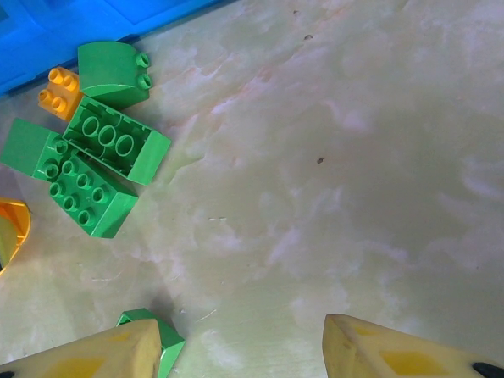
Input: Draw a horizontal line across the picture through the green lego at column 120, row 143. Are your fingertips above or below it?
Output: In the picture, the fingertips are below the green lego at column 120, row 143.
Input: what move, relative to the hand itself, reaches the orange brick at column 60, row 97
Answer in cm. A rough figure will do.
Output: Go 12 centimeters to the left, 5 centimeters up and 16 centimeters forward.
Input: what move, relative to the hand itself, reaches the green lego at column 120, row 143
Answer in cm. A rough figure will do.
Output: Go 7 centimeters to the left, 2 centimeters up and 12 centimeters forward.
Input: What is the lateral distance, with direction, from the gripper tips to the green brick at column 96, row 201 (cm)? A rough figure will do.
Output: That's 8 centimeters to the left.
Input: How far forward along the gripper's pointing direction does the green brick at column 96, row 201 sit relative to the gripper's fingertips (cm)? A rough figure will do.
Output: The green brick at column 96, row 201: 10 centimeters.
